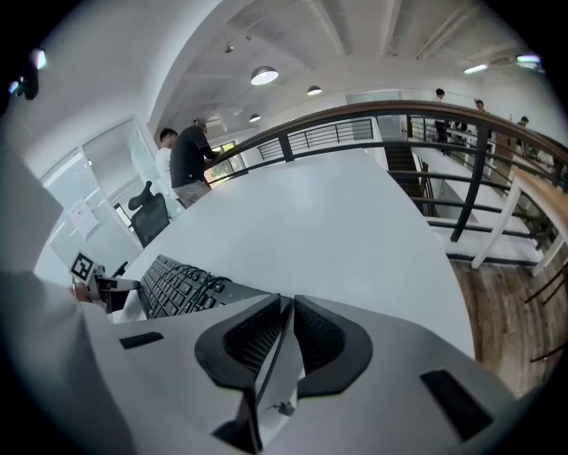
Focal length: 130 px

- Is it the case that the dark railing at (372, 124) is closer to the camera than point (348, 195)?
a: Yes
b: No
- b
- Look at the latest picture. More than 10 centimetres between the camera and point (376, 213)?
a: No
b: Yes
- b
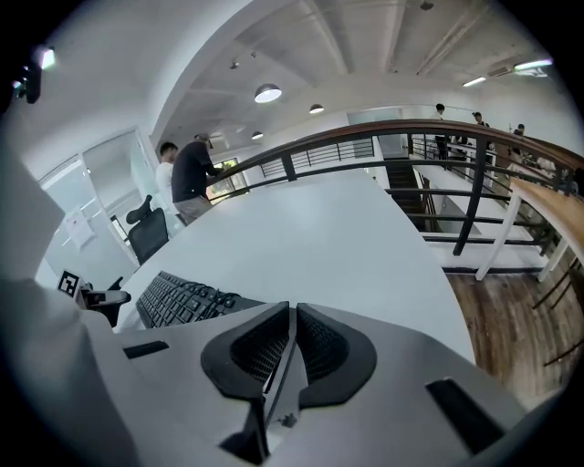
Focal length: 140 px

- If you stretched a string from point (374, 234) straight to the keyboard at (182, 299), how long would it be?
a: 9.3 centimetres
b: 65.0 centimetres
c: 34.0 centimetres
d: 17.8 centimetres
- c
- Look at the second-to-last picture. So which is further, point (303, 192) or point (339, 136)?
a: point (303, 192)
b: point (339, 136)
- b
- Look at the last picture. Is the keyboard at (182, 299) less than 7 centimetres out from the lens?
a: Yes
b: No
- b
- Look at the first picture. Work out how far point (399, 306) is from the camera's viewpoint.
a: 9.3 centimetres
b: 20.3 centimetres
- a
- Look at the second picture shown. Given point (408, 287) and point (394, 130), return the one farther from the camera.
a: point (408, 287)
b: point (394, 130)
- b
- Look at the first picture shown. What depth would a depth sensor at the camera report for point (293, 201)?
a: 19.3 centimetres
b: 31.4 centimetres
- b
